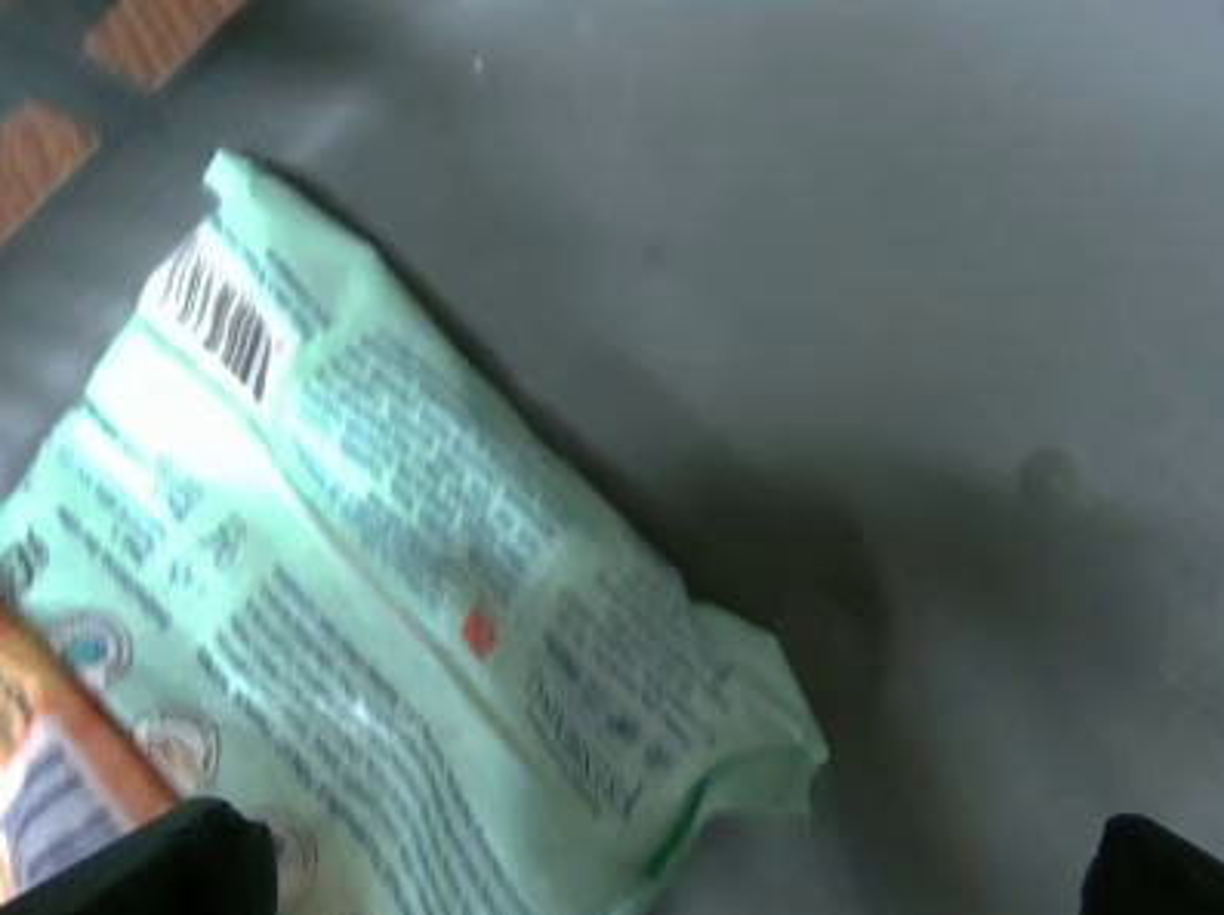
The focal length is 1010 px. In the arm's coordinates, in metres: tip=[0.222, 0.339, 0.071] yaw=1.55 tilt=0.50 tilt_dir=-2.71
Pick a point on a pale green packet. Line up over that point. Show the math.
Pale green packet: pixel (396, 648)
Spot straight below the gripper: (715, 781)
Gap right in the image ≈ -0.043 m
Gap up in the image ≈ 0.014 m
Image right, in the arm's axes = (cos(yaw), sin(yaw)) = (cos(1.55), sin(1.55)) = (0.021, 1.000)
Image up, in the arm's axes = (-sin(yaw), cos(yaw)) = (-1.000, 0.021)
Move = gap right × image right + gap up × image up = -0.043 × (0.021, 1.000) + 0.014 × (-1.000, 0.021) = (-0.015, -0.043) m
Target = tip + move = (0.222, 0.339) + (-0.015, -0.043) = (0.207, 0.296) m
Length of the move = √((-0.015)² + (-0.043)²) = 0.046 m
Lined up to begin with (within 0.02 m)? 0.046 ≥ 0.02, so no
